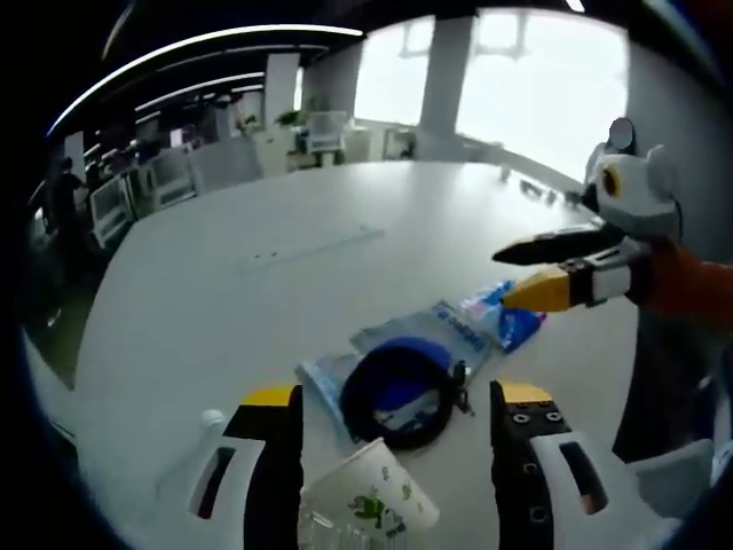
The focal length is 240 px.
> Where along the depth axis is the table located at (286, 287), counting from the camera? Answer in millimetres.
About 350 mm.
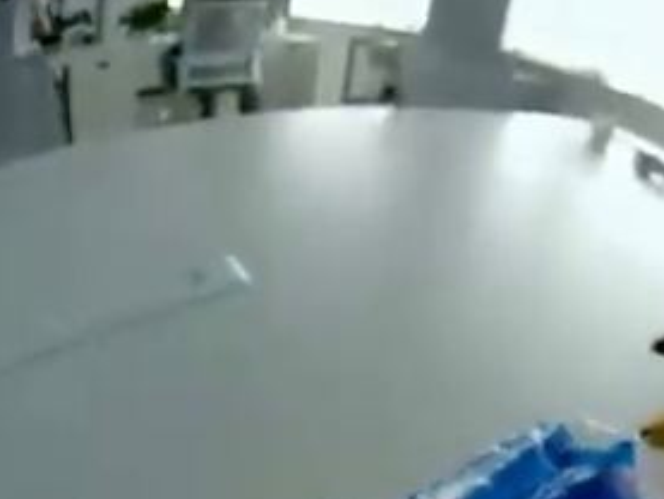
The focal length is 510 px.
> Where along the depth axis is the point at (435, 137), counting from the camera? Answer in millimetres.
About 948 mm.
